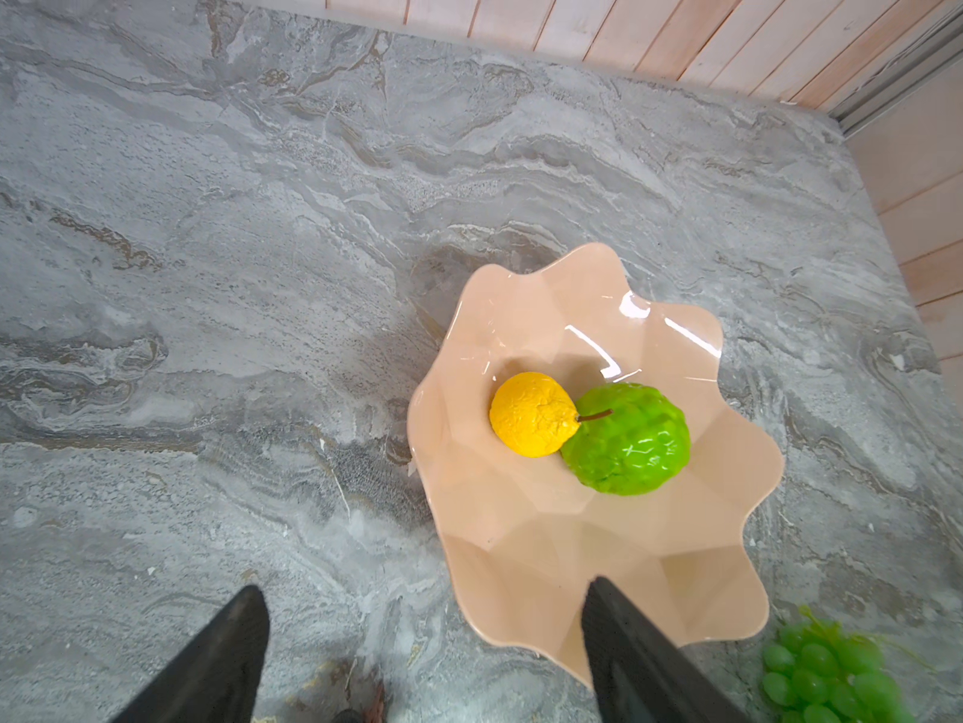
1. Give the horizontal offset in the image from the fingertips to the small yellow plastic fruit.
1. 6.7cm to the right
2. 6.7cm to the left
1.
2. How far is the fruit bowl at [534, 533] displaced sideways from the gripper fingers?
1. 7.6cm to the right
2. 7.6cm to the left
1.
3. Along the approach direction, how far is the small yellow plastic fruit past the fingertips?
1. 14.9cm
2. 8.3cm
1.
4. distance from fingertips to the bumpy green ball?
1. 71.2cm
2. 37.1cm
3. 19.3cm
3.
